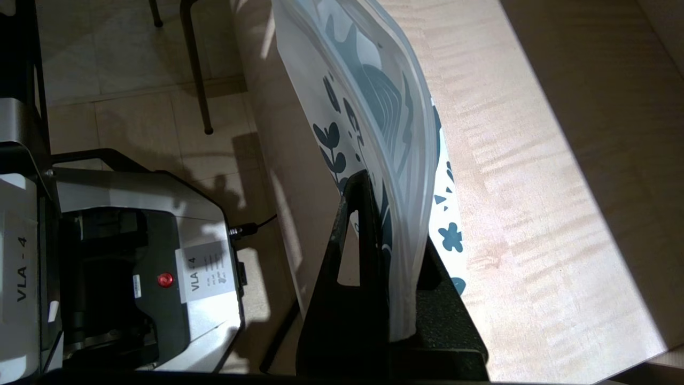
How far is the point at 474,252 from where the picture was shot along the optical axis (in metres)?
0.213

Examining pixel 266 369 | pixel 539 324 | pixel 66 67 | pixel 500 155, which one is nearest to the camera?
pixel 539 324

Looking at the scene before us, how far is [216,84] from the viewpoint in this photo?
106.9 centimetres

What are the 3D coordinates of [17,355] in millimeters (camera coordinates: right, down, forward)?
(-283, 142, 295)

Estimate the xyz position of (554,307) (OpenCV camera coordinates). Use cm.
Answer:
(13.1, 7.2, 21.2)

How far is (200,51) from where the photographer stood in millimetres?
1101

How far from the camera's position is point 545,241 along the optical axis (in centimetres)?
22.5

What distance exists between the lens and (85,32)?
1078 millimetres

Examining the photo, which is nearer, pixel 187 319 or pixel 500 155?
pixel 500 155

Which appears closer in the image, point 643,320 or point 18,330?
point 643,320

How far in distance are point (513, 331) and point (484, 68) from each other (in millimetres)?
186

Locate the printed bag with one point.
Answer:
[368, 101]

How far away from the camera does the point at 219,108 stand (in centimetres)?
104.4

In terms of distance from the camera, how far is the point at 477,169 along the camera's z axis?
23.2cm

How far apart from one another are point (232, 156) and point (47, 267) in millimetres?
678

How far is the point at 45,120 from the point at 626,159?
23.15 inches

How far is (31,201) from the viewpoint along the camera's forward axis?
34.8 cm

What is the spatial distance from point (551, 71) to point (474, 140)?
10.1cm
